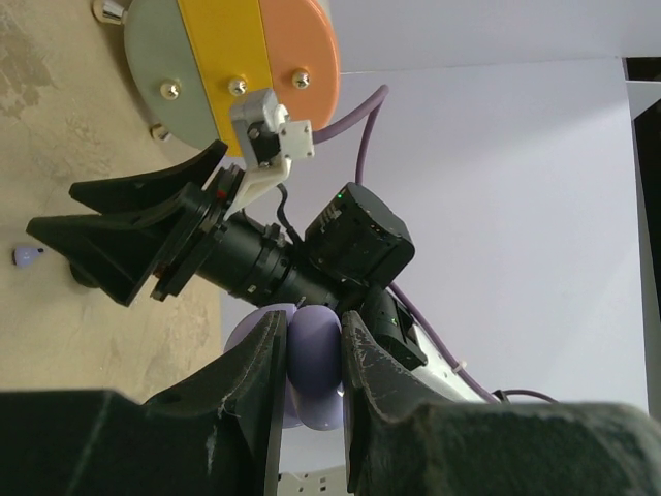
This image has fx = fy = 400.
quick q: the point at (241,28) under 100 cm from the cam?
yep
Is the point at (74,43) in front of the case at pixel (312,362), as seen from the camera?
nope
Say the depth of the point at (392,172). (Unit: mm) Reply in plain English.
The z-distance from the camera to the point at (392,172) is 881 mm.
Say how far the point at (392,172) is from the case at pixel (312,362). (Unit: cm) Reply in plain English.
Going straight from the point at (392,172) to the case at pixel (312,362) covers 78.6 cm.
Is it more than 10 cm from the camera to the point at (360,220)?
yep
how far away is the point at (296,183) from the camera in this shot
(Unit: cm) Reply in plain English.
Relative to the camera, the point at (296,183) sits at a depth of 85.6 cm.
